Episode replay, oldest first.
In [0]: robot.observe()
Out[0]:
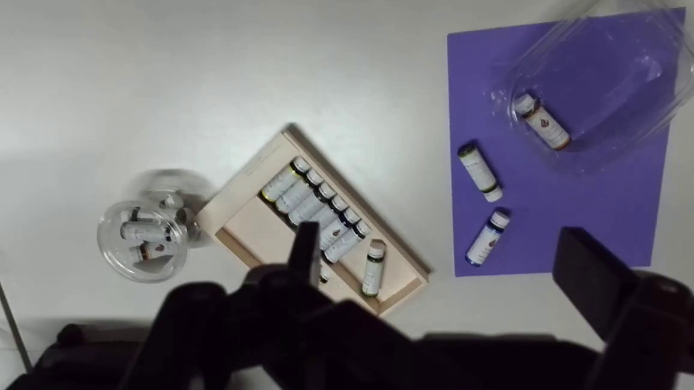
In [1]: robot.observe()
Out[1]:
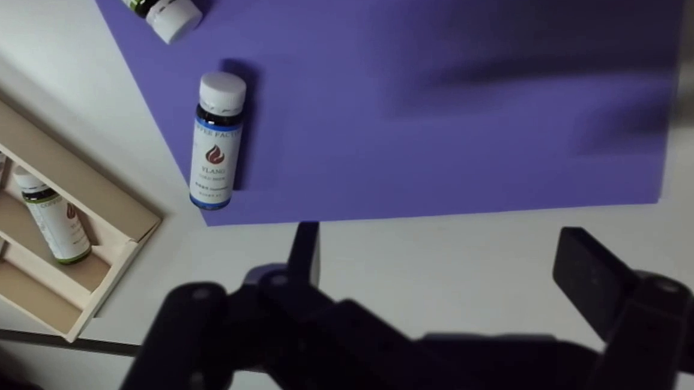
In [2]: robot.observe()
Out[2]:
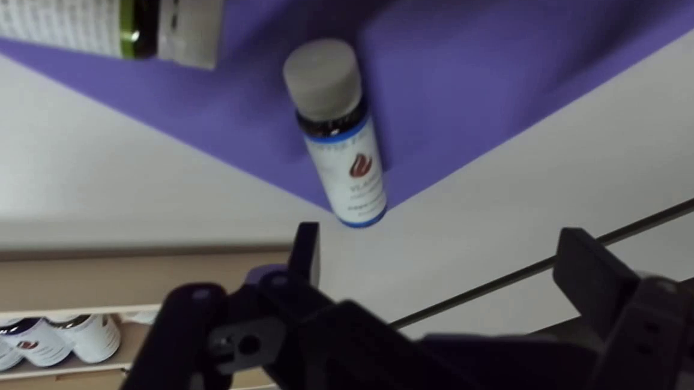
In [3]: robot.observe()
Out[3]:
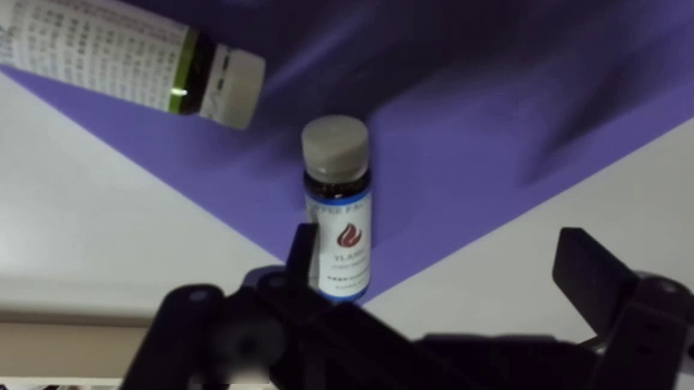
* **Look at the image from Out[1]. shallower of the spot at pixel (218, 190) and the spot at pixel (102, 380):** The spot at pixel (218, 190).
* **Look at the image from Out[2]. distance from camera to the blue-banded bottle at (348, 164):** 15.8cm.
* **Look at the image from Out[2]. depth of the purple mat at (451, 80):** 16.4cm.
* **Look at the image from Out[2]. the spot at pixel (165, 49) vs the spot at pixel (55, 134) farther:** The spot at pixel (55, 134).
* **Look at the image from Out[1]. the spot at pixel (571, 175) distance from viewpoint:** 21.8cm.
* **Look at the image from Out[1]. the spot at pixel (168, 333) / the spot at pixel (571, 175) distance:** 19.8cm.
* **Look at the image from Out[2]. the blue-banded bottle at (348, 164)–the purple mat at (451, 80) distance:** 5.1cm.
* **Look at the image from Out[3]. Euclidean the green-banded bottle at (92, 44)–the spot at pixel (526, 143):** 15.3cm.
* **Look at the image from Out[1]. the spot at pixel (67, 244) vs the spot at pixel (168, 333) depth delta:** 23.2cm.
